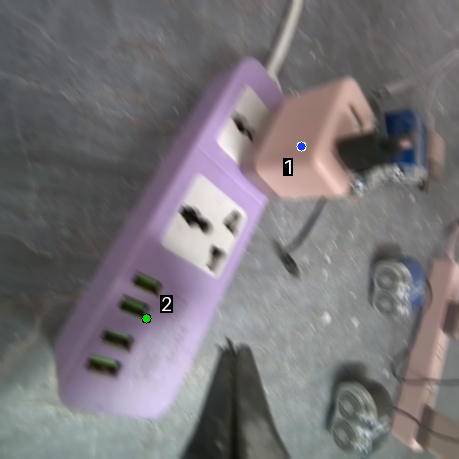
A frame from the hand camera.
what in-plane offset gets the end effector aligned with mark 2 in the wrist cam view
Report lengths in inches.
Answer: left by 1.4 inches, up by 0.3 inches
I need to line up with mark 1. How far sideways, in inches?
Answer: right by 1.0 inches
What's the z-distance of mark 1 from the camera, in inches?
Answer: ~3.7 inches
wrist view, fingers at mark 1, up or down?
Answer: up
